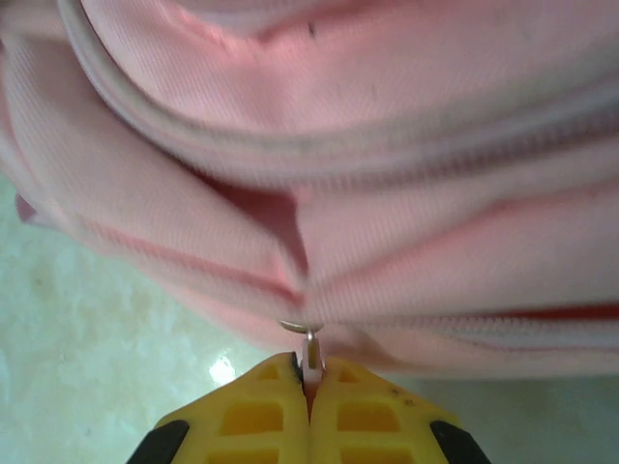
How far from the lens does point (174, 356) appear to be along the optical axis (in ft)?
0.529

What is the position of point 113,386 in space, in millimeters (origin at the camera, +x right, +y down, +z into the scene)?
(-87, 67, 167)

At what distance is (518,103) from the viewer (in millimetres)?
81

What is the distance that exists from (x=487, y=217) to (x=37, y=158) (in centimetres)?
12.0

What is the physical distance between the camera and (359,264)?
9.7 centimetres

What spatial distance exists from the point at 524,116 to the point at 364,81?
3.6 centimetres

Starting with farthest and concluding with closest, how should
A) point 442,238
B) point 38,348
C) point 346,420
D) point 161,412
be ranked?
point 38,348, point 161,412, point 442,238, point 346,420

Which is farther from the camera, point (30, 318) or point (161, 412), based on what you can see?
point (30, 318)

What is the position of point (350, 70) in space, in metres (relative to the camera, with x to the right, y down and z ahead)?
(0.010, -0.039, 0.090)

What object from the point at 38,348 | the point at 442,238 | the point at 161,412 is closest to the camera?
the point at 442,238

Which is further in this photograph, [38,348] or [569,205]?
[38,348]

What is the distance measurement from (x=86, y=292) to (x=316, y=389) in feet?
0.512

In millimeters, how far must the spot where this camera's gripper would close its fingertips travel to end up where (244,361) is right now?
65

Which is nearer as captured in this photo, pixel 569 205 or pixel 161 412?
pixel 569 205

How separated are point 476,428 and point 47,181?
5.79 inches

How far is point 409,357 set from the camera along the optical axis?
129mm

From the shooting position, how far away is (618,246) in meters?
0.085

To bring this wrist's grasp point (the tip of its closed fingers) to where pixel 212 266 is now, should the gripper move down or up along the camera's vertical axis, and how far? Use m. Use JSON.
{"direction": "up", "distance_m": 0.027}

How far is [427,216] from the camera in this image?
91 mm

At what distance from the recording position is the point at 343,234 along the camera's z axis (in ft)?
0.322

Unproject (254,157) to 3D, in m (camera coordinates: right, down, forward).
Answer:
(-0.014, -0.020, 0.095)

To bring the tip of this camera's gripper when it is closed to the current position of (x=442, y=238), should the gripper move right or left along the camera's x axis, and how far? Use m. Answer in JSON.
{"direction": "right", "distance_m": 0.032}

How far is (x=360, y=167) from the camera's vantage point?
0.091 meters

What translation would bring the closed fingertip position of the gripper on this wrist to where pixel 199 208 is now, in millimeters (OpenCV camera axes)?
(-30, -43, 9)

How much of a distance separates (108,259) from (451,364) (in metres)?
0.161

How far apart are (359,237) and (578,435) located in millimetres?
90

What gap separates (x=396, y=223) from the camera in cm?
9.3
